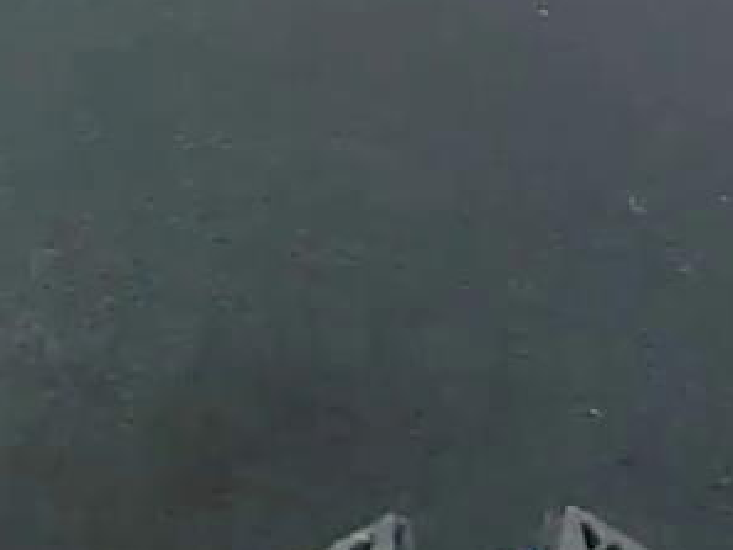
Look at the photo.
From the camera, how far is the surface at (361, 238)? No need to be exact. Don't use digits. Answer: Thirty-one centimetres.
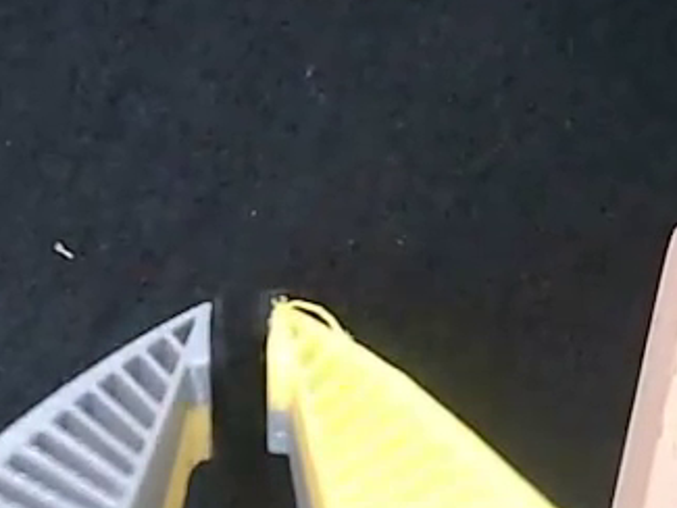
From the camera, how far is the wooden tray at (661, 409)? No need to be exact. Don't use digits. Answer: Fifteen centimetres.
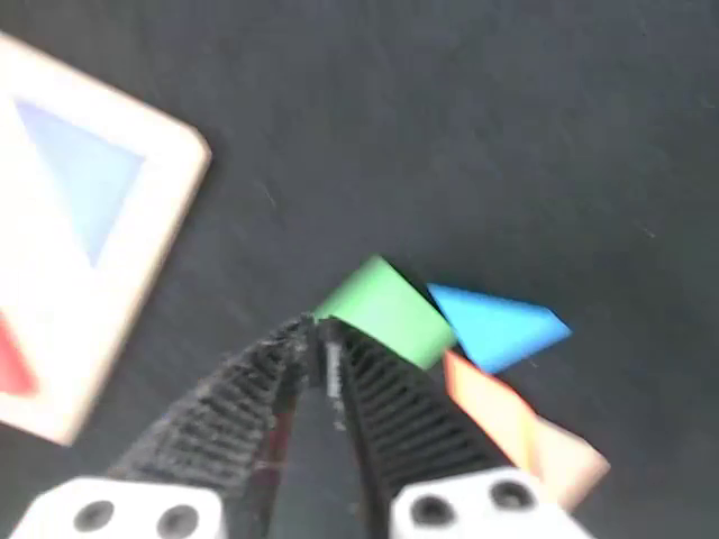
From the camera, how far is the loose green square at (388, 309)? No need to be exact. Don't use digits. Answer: Eighteen centimetres.
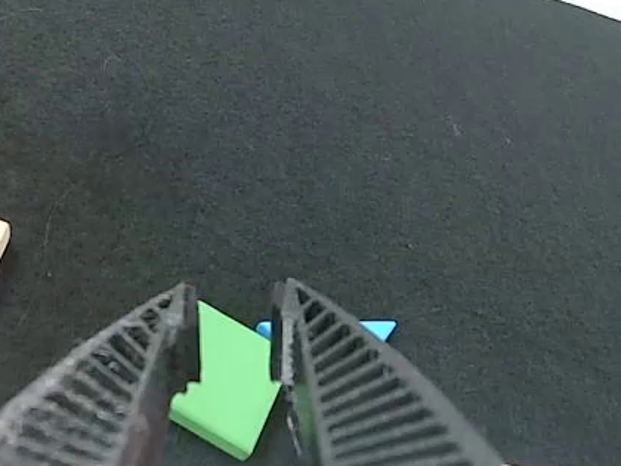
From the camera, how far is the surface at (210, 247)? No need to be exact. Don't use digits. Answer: Twenty-four centimetres.
